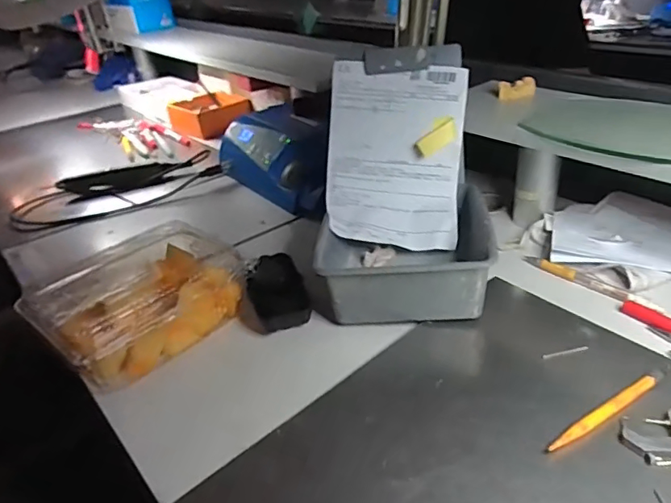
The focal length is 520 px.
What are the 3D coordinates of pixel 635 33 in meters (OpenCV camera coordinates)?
(0.967, -0.704, 1.590)

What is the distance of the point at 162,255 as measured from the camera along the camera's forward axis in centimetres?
55.7

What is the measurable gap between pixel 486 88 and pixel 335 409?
46.0 cm

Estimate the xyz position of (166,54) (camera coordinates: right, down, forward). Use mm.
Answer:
(-453, -533, 1435)

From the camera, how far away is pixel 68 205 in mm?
819

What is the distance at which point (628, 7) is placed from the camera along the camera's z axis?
5.878 ft

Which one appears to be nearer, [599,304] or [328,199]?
[599,304]

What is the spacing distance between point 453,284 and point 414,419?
0.124m

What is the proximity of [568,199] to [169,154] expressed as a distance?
68.5cm

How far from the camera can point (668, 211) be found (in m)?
0.554

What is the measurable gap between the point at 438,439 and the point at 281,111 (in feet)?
2.189

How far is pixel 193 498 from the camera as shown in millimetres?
353

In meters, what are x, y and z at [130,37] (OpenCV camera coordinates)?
(-0.564, -0.593, 1.477)

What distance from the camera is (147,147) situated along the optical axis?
992mm

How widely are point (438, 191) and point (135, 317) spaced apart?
0.335m

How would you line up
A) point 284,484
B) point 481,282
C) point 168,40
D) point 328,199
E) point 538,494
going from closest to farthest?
1. point 538,494
2. point 284,484
3. point 481,282
4. point 328,199
5. point 168,40

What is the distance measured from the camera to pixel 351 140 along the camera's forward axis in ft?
1.896

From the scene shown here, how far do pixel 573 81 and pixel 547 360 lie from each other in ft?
1.193

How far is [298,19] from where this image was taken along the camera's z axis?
8.375ft

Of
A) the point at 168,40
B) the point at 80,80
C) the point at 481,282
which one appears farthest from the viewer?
the point at 80,80

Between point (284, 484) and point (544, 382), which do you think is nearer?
point (284, 484)

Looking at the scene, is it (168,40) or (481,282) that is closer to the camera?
(481,282)

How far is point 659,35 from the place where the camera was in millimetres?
1561
